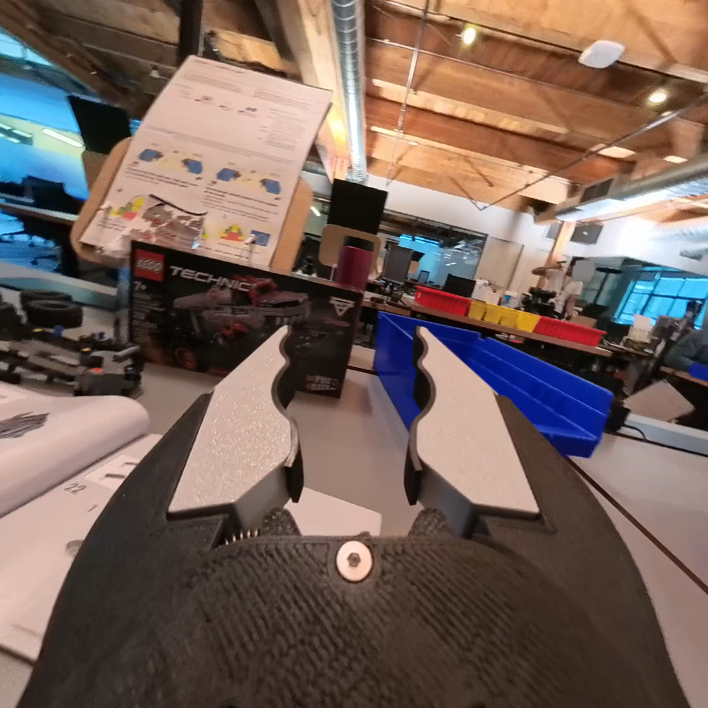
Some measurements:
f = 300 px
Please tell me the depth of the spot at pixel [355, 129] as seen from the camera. approx. 412.5 cm
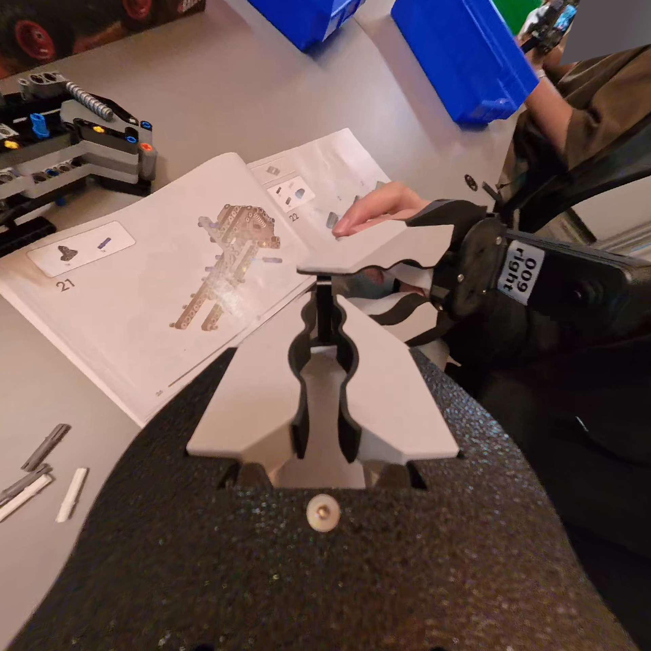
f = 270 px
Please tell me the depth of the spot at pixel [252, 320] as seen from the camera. approx. 21.2 cm
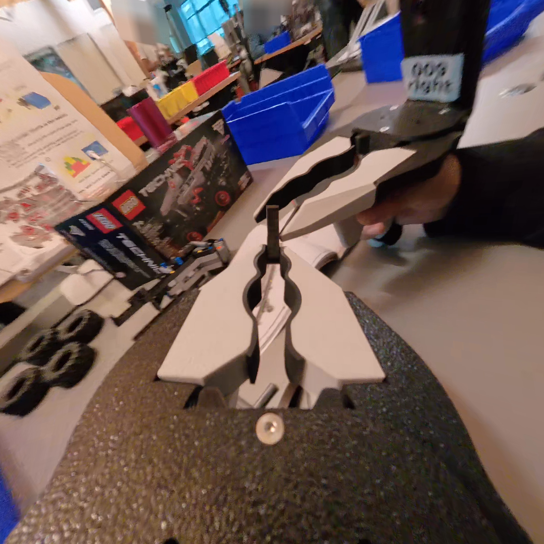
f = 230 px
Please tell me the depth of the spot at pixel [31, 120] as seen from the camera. approx. 35.4 cm
